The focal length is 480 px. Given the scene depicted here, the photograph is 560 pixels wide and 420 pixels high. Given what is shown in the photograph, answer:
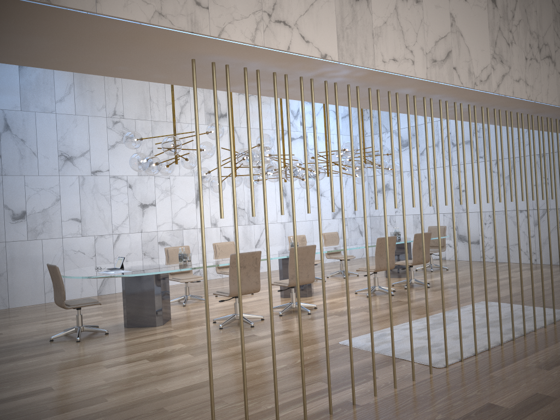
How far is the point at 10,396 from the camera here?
4.28 meters

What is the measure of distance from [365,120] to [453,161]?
3.43 m

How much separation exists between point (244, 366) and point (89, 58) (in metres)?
2.16

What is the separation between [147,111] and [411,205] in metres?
7.64

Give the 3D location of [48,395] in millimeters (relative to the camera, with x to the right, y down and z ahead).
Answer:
(-2039, 1630, 4269)

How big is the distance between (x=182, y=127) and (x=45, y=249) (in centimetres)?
405

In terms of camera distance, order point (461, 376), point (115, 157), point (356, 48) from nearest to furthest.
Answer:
1. point (356, 48)
2. point (461, 376)
3. point (115, 157)

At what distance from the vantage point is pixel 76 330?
6.45 metres

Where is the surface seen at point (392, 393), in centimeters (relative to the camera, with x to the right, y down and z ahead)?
(90, 146, 386)

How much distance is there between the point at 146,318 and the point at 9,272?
398 centimetres

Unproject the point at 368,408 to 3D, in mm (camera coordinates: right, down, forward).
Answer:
(653, 1471, 3588)

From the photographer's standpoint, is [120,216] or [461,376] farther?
[120,216]

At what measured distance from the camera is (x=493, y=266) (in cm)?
1113

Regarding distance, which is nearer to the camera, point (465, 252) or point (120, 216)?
point (120, 216)

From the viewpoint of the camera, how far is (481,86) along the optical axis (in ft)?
14.5

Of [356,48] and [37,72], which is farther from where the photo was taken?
[37,72]

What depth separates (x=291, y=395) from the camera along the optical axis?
3932mm

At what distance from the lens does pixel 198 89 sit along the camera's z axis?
38.3ft

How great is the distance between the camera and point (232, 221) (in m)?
12.1

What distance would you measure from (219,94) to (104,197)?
385cm

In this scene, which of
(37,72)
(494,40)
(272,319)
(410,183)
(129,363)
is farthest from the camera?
(410,183)

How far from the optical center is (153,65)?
10.5 ft

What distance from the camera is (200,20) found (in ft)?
8.86
